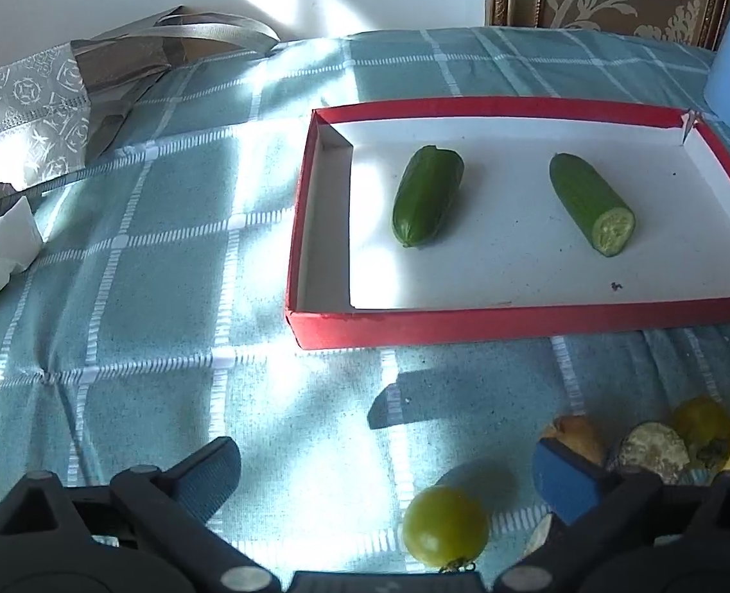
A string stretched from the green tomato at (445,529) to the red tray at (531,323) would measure 4 inches.
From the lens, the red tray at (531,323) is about 9 inches away.
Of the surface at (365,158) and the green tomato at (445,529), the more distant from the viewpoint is the surface at (365,158).
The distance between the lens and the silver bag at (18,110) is 13 inches.
